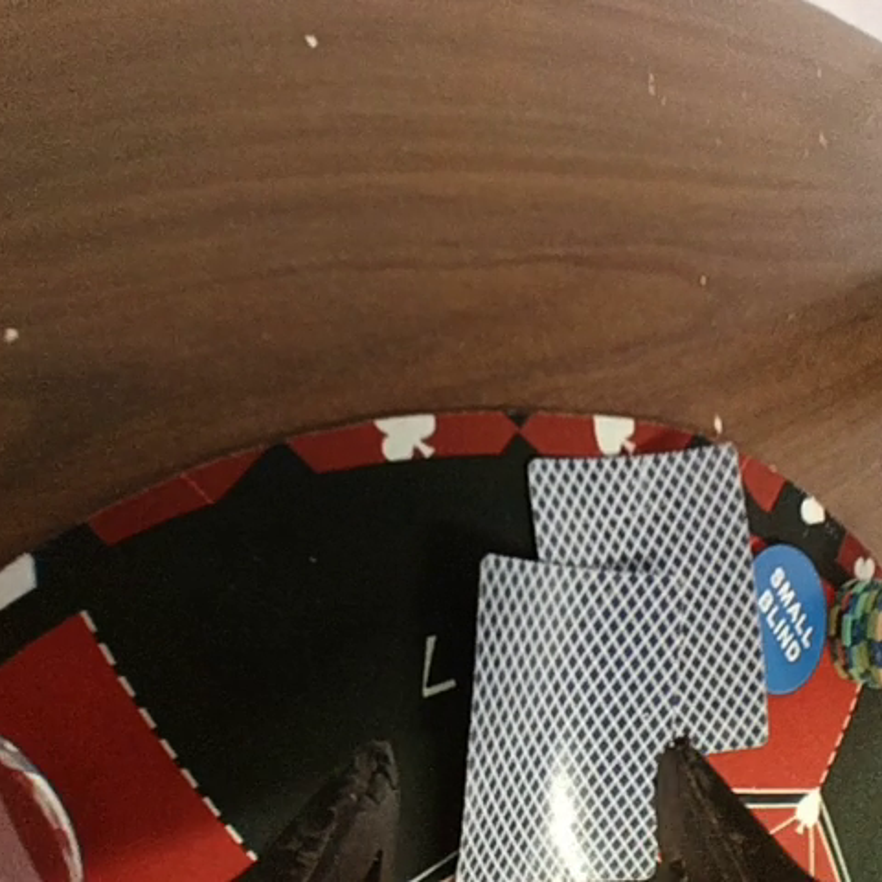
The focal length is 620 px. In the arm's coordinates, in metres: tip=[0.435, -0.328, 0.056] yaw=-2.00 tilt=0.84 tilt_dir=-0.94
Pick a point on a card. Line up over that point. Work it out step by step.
Card: at (656, 513)
Spot straight below the gripper: (439, 737)
Offset right in the image: about 0.055 m
Offset up in the image: about 0.055 m
Image right, in the arm's axes = (cos(yaw), sin(yaw)) = (cos(-2.00), sin(-2.00)) = (-0.416, -0.909)
Image up, in the arm's axes = (-sin(yaw), cos(yaw)) = (0.909, -0.416)
Move = offset right * image right + offset up * image up = 0.055 * (-0.416, -0.909) + 0.055 * (0.909, -0.416) = (0.027, -0.073) m
New position = tip + move = (0.435, -0.328) + (0.027, -0.073) = (0.462, -0.401) m
Length of the move = sqrt(0.027^2 + (-0.073)^2) = 0.078 m
Already lined up (within 0.02 m)? 0.078 >= 0.02, so no
